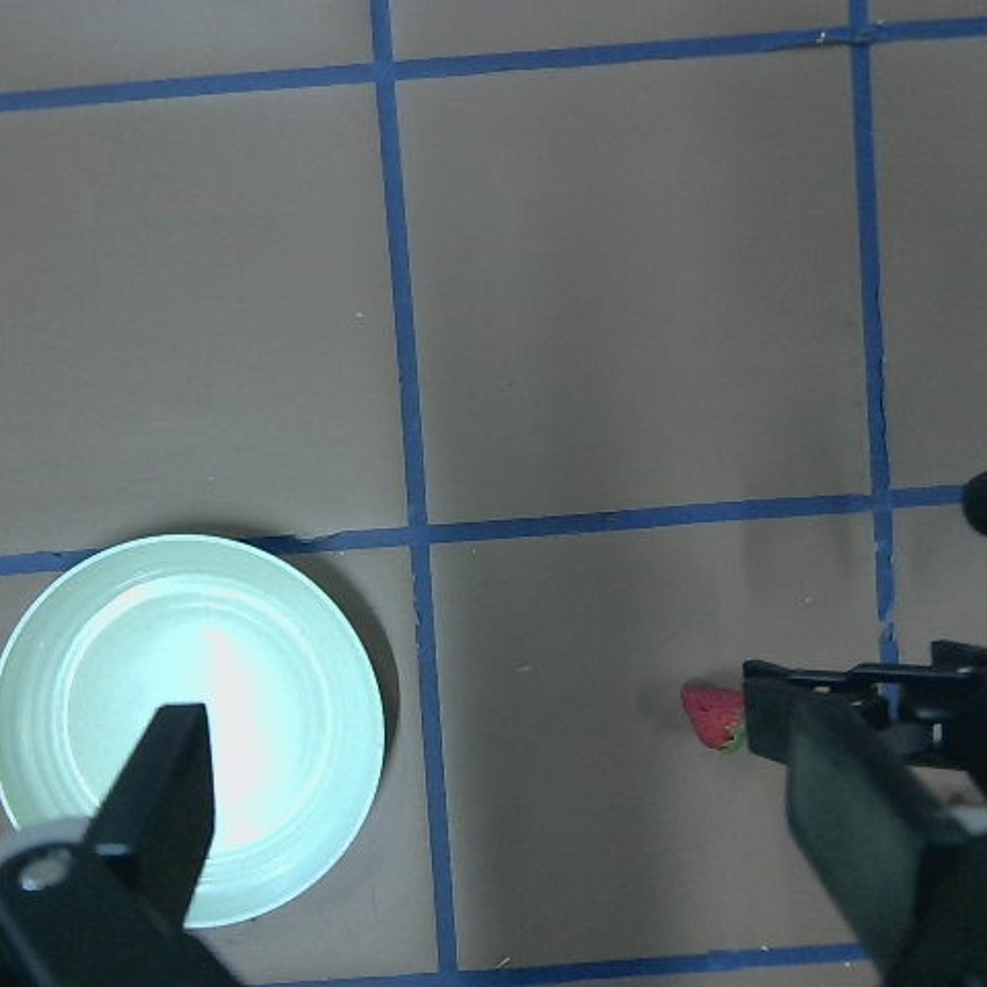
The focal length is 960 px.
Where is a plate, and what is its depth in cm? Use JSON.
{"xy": [173, 617], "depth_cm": 49.5}
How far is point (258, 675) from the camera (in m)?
0.496
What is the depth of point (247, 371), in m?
0.497
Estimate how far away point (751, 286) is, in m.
0.492
